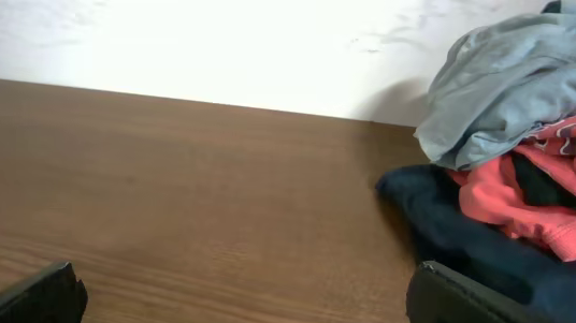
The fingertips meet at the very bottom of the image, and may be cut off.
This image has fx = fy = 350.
What planar nudge makes the fingers point straight at the cloth at 510,84 in cm? Number only. Use signs: + is right and down. (+22.8, -3.2)
Looking at the image, how far left or right of the fingertips is the navy garment at 458,241 in cm? Number only. Positive means right. +17.9
How far does the camera sit from the cloth at 510,84 in cm? Number only. 29.7
